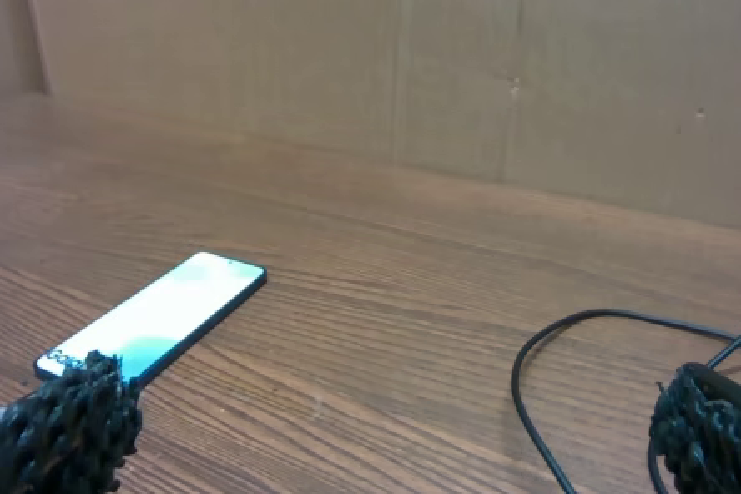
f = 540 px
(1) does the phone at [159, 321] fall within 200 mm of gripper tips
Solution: No.
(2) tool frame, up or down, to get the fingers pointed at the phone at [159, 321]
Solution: Down.
